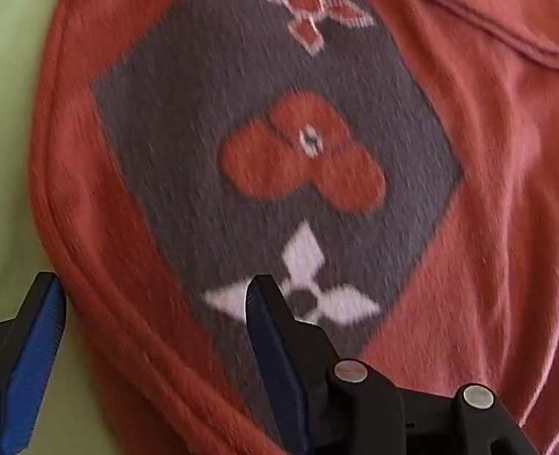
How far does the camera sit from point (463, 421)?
74 millimeters.
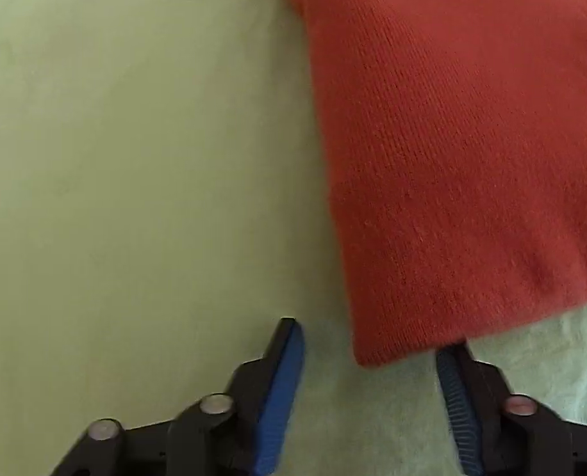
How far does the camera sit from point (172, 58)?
180 millimeters.
